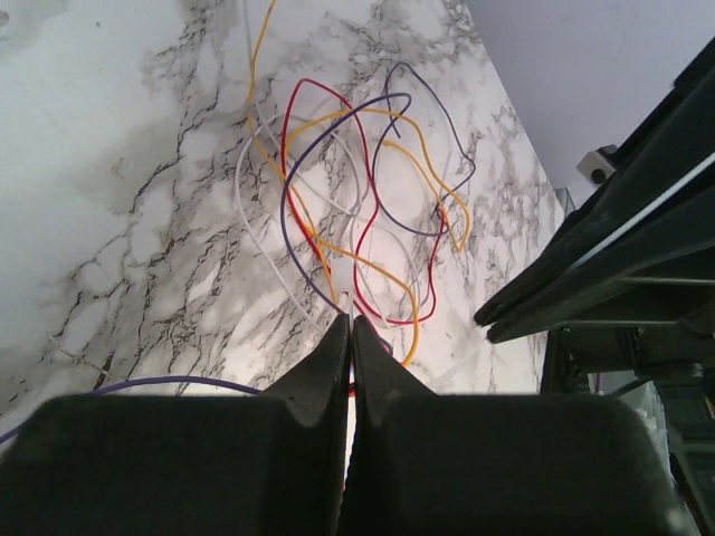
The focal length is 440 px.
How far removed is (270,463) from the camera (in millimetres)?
34

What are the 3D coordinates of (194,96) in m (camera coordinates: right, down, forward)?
(-0.076, -0.081, 0.204)

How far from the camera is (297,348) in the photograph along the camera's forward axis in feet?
0.70

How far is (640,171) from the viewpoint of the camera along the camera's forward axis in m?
0.12

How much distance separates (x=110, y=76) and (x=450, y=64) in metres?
0.37

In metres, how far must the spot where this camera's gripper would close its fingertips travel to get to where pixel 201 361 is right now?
0.07

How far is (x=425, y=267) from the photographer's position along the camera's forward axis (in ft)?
1.05

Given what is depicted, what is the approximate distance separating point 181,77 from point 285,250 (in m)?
0.09

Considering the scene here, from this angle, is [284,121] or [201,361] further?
[284,121]

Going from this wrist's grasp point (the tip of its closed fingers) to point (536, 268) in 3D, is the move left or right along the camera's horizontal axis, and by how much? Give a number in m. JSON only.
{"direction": "right", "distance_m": 0.056}

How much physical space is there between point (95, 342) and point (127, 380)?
17 millimetres

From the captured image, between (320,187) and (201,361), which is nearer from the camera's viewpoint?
(201,361)

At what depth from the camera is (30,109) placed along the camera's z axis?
0.496 ft

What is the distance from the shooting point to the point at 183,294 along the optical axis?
6.98 inches

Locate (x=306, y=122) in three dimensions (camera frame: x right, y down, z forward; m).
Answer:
(-0.030, -0.088, 0.260)

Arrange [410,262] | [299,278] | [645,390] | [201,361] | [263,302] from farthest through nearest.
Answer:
[645,390], [410,262], [299,278], [263,302], [201,361]

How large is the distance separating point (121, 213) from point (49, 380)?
0.210 ft

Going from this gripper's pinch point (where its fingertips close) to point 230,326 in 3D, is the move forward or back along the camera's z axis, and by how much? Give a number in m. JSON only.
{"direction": "forward", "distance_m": 0.040}

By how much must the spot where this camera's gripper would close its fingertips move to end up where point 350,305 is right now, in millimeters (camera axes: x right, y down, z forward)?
(2, 2, 98)

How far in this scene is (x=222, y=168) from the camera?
0.21 meters

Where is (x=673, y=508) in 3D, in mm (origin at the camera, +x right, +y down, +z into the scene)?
(21, 16, 29)

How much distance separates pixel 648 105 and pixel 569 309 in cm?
62.9

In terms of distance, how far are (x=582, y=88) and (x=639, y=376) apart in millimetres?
410

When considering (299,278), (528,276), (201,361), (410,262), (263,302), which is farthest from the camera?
(410,262)

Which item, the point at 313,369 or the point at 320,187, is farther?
the point at 320,187

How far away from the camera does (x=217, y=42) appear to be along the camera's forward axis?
0.729 ft

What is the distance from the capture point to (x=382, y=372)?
3.71 inches
